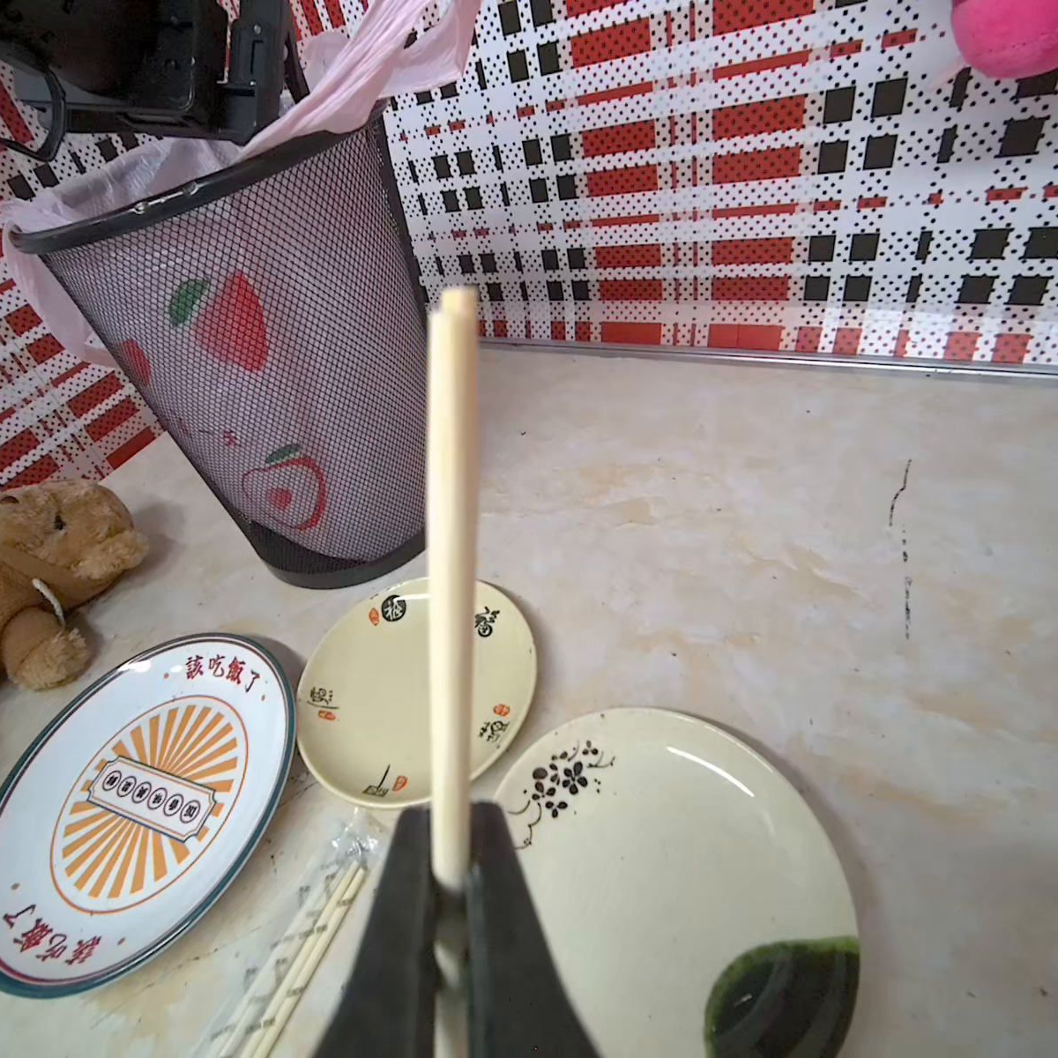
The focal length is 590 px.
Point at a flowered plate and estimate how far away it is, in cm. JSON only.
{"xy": [689, 890], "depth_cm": 26.3}
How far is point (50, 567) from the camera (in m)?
0.488
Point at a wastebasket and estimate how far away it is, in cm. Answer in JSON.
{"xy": [242, 284], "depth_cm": 31.1}
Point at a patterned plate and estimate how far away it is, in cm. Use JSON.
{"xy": [130, 809], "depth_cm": 36.1}
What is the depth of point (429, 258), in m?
0.748
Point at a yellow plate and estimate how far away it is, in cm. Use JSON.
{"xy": [365, 743], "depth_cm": 35.5}
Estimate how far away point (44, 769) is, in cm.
38.8
